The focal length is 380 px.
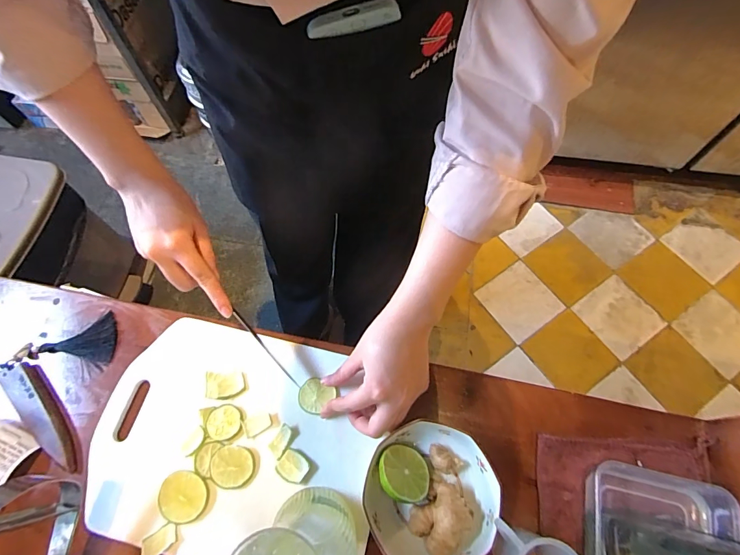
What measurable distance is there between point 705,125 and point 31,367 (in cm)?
156.6

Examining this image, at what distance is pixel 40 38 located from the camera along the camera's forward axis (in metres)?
0.293

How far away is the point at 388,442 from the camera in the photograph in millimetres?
362

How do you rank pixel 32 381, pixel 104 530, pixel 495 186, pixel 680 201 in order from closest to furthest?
pixel 495 186 → pixel 104 530 → pixel 32 381 → pixel 680 201

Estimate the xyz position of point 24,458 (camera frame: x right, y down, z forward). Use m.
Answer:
(-0.346, 0.181, 0.385)

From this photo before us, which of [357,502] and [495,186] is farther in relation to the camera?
[357,502]

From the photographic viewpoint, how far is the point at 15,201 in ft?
2.854

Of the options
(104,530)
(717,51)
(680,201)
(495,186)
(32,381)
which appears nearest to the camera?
(495,186)

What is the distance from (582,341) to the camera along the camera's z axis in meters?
1.180

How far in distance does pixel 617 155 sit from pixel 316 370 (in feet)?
4.385

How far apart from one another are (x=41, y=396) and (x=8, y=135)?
181.1 cm

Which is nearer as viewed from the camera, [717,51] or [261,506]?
[261,506]

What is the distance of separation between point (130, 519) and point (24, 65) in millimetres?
399

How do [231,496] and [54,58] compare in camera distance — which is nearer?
[54,58]

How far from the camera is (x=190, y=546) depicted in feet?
1.160

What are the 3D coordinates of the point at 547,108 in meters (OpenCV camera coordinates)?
(0.121, -0.115, 0.261)

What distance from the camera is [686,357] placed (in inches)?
45.17

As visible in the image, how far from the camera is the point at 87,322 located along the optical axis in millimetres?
454

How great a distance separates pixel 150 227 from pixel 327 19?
243 mm

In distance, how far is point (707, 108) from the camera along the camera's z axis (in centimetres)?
107.0

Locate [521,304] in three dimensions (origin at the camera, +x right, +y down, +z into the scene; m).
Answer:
(0.478, 0.085, 1.210)

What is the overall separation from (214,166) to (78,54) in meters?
1.299

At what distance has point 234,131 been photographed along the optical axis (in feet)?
1.636
